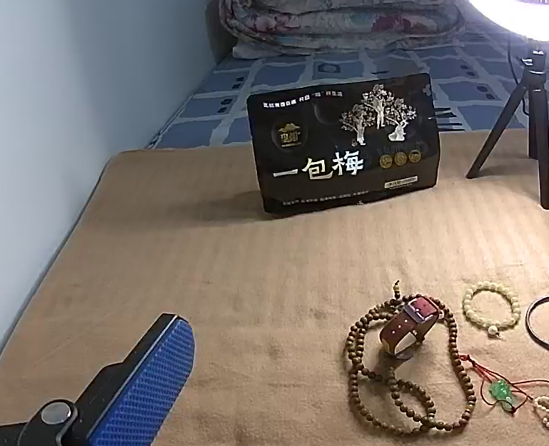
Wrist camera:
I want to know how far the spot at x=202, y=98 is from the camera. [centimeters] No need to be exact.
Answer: 103 centimeters
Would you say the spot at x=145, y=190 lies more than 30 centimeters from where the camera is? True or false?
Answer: True
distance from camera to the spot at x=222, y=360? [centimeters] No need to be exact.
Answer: 39 centimeters
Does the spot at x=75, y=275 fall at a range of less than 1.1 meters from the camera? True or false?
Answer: True
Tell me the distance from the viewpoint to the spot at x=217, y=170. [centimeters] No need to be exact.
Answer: 68 centimeters
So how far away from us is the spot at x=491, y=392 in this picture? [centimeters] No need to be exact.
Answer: 31 centimeters
